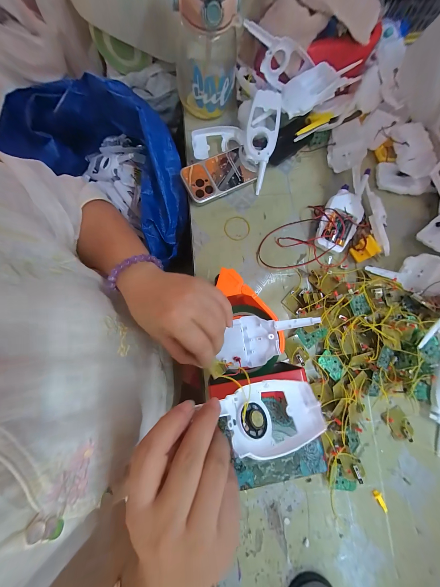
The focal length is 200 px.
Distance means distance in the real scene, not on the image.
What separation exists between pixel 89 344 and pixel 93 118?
48.6 centimetres

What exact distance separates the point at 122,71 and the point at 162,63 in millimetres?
119

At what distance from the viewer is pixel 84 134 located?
1.616ft

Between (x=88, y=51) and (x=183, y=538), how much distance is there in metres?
1.24

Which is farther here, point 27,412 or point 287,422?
point 287,422

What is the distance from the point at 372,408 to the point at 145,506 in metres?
0.35

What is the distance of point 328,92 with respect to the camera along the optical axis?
0.37 m

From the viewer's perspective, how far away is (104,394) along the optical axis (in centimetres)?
20.7

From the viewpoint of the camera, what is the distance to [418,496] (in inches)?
11.65

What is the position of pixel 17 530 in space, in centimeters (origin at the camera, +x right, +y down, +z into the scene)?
(-13.8, 16.1, 13.8)

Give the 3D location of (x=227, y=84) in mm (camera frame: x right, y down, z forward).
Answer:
(13, -385, 374)

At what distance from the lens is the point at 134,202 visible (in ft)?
1.50

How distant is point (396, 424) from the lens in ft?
1.03

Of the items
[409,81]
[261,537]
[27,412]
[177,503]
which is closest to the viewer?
[177,503]

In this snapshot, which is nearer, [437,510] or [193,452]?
[193,452]

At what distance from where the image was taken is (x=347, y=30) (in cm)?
33.8

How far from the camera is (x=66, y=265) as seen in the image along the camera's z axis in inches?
8.26

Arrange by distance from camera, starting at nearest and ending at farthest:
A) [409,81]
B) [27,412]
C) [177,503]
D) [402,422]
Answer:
1. [177,503]
2. [27,412]
3. [402,422]
4. [409,81]

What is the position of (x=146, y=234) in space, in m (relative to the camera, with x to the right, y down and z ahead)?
(-0.142, -0.114, 0.392)

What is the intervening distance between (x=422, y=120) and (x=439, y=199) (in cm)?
15.6

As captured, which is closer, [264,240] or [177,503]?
[177,503]

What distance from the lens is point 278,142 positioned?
411 millimetres

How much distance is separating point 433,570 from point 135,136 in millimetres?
866
